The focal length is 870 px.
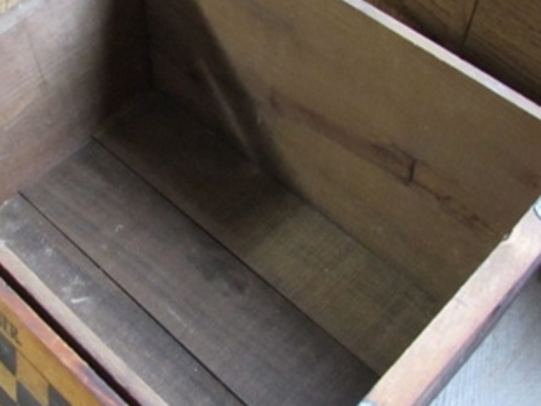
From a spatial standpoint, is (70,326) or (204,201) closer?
(70,326)

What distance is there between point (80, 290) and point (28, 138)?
0.17 metres

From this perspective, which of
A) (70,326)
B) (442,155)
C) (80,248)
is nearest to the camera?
(70,326)

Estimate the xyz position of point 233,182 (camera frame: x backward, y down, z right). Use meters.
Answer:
(-0.91, -0.02, -0.04)

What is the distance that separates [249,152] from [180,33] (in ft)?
0.47

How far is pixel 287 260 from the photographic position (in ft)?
2.81

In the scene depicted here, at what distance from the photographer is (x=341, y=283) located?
0.84m

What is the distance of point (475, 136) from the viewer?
0.68 metres

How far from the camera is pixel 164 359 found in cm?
79

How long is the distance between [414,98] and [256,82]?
0.65 ft

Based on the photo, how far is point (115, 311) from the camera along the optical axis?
0.82 meters

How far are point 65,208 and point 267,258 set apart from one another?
22cm

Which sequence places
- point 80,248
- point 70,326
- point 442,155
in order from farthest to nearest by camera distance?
point 80,248, point 442,155, point 70,326

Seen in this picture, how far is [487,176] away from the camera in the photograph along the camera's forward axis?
70 cm

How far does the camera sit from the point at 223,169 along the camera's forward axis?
920mm

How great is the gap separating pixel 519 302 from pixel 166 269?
33cm

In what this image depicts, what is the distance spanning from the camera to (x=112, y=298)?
0.82 m

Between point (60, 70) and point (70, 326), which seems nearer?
point (70, 326)

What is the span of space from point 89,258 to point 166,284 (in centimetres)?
8

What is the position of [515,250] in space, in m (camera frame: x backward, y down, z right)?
(-0.56, 0.03, 0.15)

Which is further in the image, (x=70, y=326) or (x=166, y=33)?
(x=166, y=33)

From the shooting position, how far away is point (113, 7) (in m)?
0.88

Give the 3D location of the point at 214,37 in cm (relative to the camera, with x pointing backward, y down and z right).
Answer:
(-86, -16, -5)
